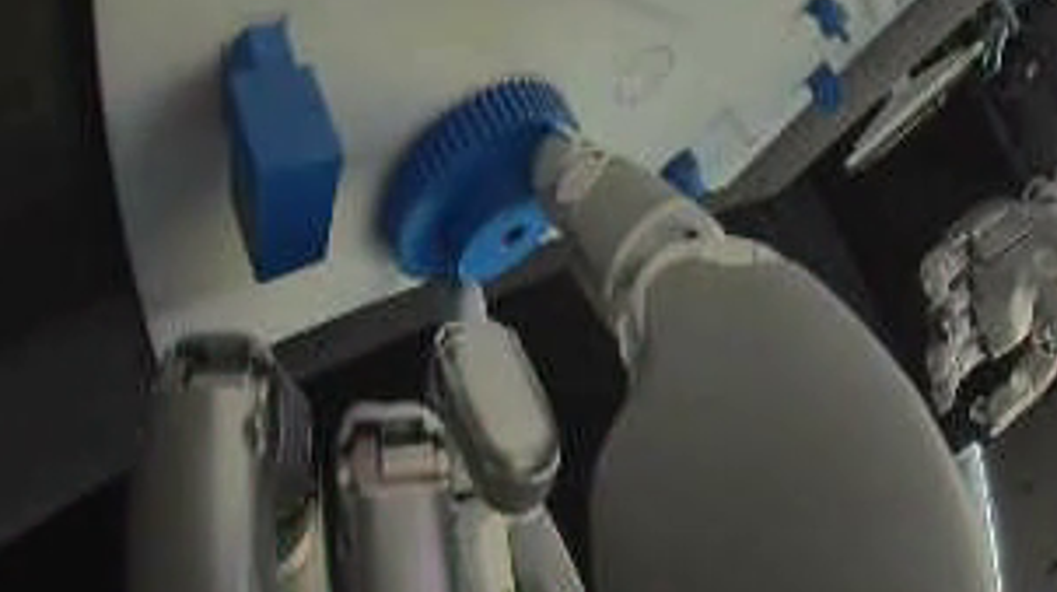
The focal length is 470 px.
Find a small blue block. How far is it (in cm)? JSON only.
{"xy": [278, 148], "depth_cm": 5.3}
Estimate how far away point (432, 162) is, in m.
0.11
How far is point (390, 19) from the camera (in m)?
0.08
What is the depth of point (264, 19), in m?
0.06
